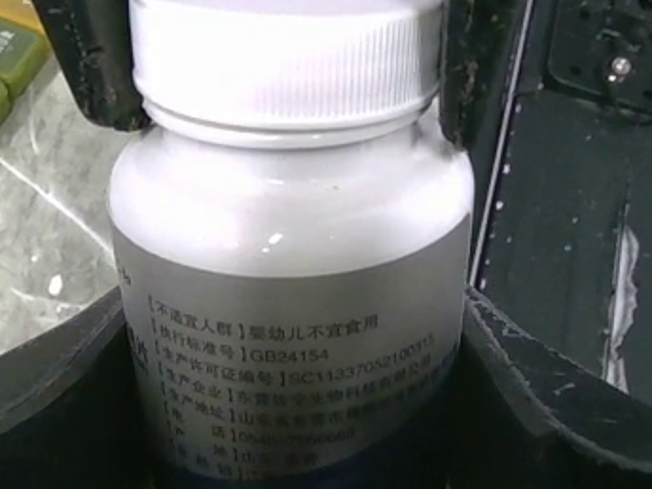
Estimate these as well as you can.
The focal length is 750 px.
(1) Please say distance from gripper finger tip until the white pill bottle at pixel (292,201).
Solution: The gap between the jaw tips and the white pill bottle at pixel (292,201) is about 6.8 centimeters.
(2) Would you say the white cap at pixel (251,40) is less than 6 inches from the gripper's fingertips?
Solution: Yep.
